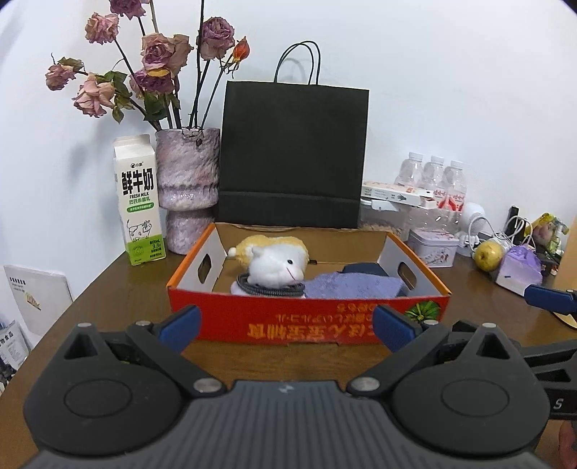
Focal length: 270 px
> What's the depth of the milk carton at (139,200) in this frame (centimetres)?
~41 cm
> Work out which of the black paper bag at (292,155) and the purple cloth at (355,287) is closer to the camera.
The purple cloth
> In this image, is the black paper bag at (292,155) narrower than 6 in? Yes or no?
No
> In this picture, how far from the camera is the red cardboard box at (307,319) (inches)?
~11 in
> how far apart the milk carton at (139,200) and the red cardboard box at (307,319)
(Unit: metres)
~0.35 m
